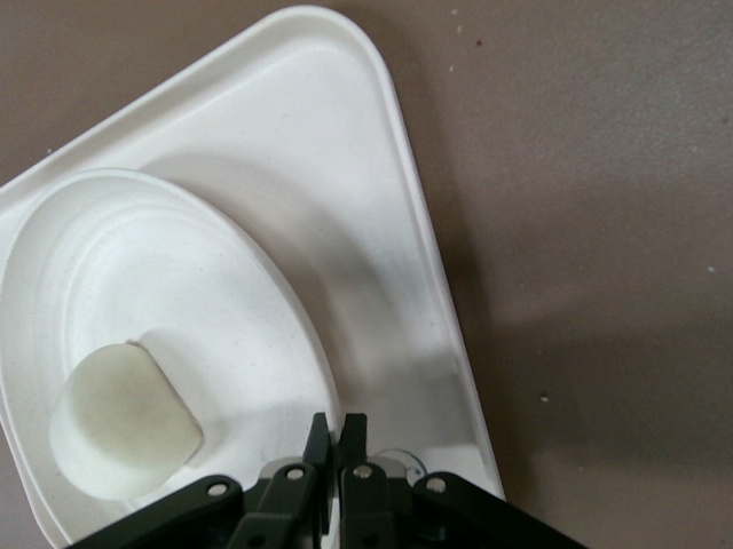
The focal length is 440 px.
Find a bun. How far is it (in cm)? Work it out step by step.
Position in the image: (120, 422)
Opposite edges: (75, 368), (159, 488)
Apparent size = sqrt((159 - 75)^2 + (488 - 368)^2) = 146 px
Real size ≈ 6.3 cm
Distance from the camera = focal length * real size / apparent size = 440 * 6.3 / 146 = 19.0 cm
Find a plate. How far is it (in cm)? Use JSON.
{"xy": [173, 297], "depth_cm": 18.8}
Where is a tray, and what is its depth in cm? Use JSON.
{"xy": [378, 276], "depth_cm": 15.8}
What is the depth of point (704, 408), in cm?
12.3
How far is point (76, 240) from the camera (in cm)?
19.8
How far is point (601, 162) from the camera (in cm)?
12.3
